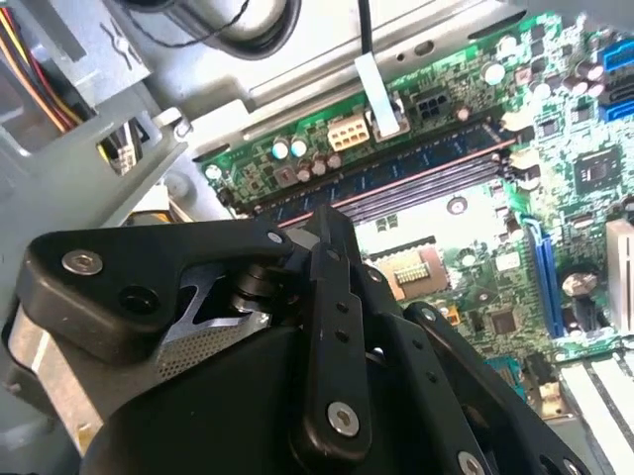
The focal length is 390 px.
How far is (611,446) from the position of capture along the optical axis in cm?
24.2

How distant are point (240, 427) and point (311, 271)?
51 millimetres

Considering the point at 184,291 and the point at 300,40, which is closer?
the point at 184,291

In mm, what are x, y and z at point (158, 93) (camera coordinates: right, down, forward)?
(-84, -77, 209)

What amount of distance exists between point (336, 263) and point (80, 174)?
102 millimetres

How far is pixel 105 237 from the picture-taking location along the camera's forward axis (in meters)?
0.079

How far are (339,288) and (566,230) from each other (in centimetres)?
18.8

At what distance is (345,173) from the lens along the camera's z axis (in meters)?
0.205

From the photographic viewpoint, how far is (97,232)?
0.259 ft

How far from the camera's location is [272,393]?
0.228 feet

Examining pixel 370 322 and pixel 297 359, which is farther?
pixel 370 322

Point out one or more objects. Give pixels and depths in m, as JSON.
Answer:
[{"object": "ram", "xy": [416, 161], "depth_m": 0.184}]

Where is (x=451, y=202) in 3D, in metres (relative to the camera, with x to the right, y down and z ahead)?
(0.076, -0.019, 0.219)

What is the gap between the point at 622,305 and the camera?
241 millimetres

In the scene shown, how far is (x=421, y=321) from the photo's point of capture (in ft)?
0.369

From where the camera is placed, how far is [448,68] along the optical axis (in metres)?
0.180

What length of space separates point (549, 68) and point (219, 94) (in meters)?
0.161
